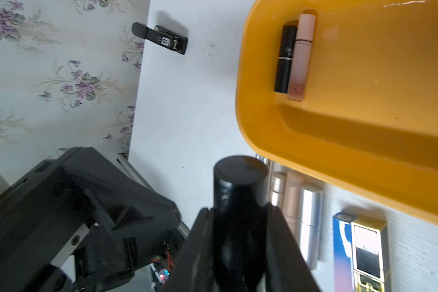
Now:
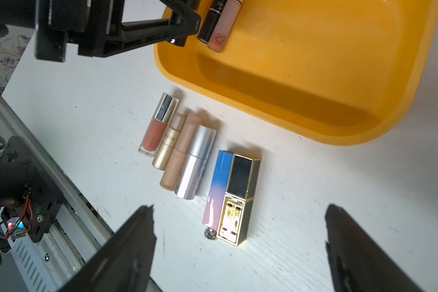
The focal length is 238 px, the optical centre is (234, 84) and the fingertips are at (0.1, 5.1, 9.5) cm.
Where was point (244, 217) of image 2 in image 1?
out of view
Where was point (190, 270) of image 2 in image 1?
out of view
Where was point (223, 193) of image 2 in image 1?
[353, 269]
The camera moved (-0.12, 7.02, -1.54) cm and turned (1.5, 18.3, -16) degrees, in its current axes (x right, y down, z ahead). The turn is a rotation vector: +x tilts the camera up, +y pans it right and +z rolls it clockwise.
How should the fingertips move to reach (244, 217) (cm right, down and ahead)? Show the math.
Match in image 1: out of view, so can't triangulate
Depth ≈ 22.4 cm
Right of the camera ≈ 0.9 cm
Down from the camera ≈ 11.7 cm
Offset = (right, down, depth) - fingertips = (0.9, 11.7, 22.4) - (0.1, 5.1, 9.5) = (0.8, 6.6, 12.9) cm
Is that point where the fingertips would close? no
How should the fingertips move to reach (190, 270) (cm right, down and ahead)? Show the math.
Match in image 1: out of view, so can't triangulate
Depth ≈ 25.0 cm
Right of the camera ≈ -4.7 cm
Down from the camera ≈ 18.3 cm
Offset = (right, down, depth) - fingertips = (-4.7, 18.3, 25.0) - (0.1, 5.1, 9.5) = (-4.8, 13.2, 15.5) cm
Is that point where the fingertips would close? no
